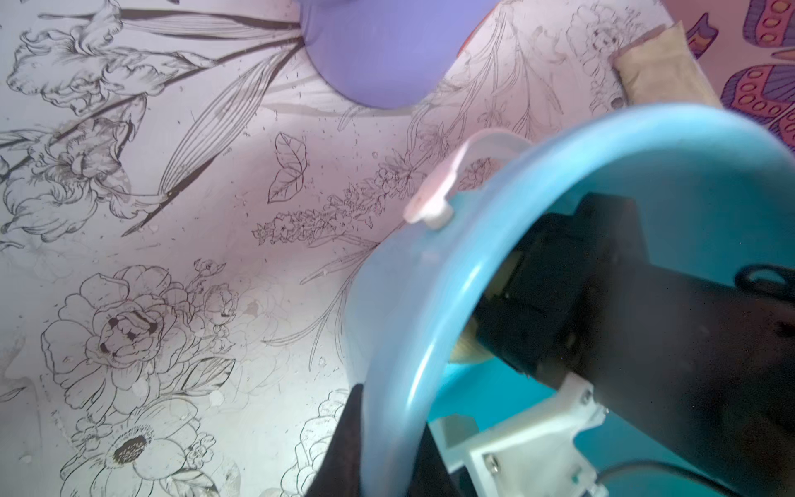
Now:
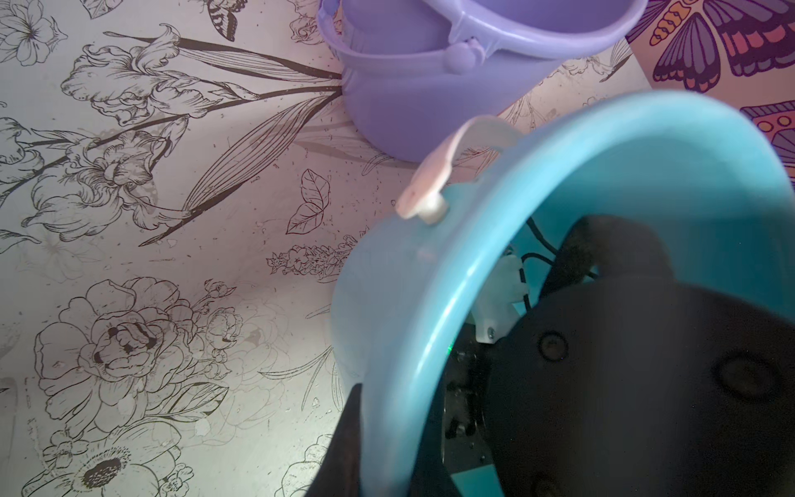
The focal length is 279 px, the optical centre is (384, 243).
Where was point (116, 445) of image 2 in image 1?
[138, 423]
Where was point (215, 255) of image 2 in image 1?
[199, 235]
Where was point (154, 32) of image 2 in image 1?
[91, 7]
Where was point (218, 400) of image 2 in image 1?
[226, 372]
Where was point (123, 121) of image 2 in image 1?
[79, 110]
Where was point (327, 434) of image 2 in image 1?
[337, 390]
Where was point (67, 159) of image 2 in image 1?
[31, 159]
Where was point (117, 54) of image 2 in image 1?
[57, 38]
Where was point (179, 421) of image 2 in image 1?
[193, 396]
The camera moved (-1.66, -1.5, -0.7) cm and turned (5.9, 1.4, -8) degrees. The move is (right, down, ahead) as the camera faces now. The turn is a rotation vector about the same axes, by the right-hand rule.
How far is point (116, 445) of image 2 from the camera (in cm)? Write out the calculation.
Same point in image 1: (138, 423)
Lens distortion: small, but non-square pixels can throw off triangulation
Estimated depth ~ 20.7 cm
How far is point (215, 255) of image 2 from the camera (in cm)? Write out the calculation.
Same point in image 1: (199, 235)
Lens distortion: small
Corrected for the turn = (199, 235) rotated by (-5.9, -1.4, 8) degrees = (190, 237)
Shift in x = 190 - 215 = -25 px
Pixels from centre = 190 - 384 = -194 px
Depth = (focal length * move right - pixels from centre * move ahead) / shift = (279 * (-1.66) - (-194) * (-0.7)) / (-25) = (-463.14 - 135.8) / (-25) = -598.94 / (-25) = 24.0 cm
